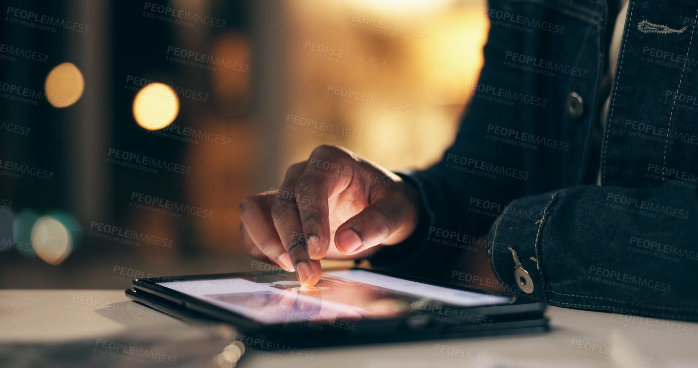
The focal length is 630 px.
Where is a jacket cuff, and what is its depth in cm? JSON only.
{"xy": [521, 245], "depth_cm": 43.5}
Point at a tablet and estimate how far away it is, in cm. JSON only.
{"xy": [339, 307], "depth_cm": 33.3}
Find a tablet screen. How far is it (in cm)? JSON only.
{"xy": [329, 297], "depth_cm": 36.2}
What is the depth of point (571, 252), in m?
0.40
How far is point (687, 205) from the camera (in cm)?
37.9
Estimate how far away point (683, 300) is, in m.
0.36
